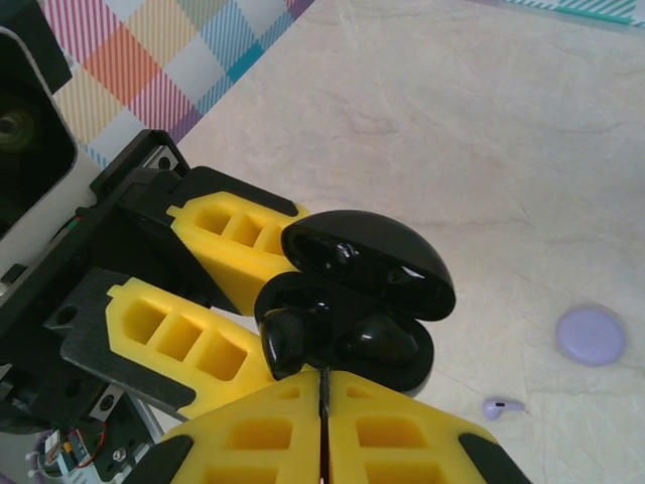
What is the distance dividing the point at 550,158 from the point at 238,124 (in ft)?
1.465

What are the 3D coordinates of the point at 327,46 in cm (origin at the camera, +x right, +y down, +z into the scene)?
(1.5, -32.1, 64.4)

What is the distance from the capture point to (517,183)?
0.432 metres

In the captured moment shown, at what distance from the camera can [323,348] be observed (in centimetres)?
9.7

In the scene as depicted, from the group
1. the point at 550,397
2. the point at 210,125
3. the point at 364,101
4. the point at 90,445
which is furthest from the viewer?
the point at 210,125

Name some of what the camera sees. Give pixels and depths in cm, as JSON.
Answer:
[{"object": "table", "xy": [454, 121], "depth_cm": 49.5}, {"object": "open case", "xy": [373, 264], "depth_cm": 9.8}, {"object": "lilac earbud", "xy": [502, 406], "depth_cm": 34.2}]

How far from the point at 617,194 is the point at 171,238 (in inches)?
17.27

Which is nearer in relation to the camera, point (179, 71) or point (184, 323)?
point (184, 323)

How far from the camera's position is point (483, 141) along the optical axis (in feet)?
1.537

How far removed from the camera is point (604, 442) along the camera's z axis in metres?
0.315

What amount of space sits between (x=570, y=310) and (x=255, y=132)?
0.477 m

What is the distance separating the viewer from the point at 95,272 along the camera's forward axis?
0.361 feet

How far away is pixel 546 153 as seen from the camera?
1.426ft

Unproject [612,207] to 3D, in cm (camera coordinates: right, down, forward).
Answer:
(29.1, -3.6, 38.7)

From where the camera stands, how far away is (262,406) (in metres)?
0.072

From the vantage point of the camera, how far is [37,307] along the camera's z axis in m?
0.108

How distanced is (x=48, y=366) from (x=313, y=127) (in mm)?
509

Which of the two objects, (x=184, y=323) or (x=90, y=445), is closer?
(x=184, y=323)
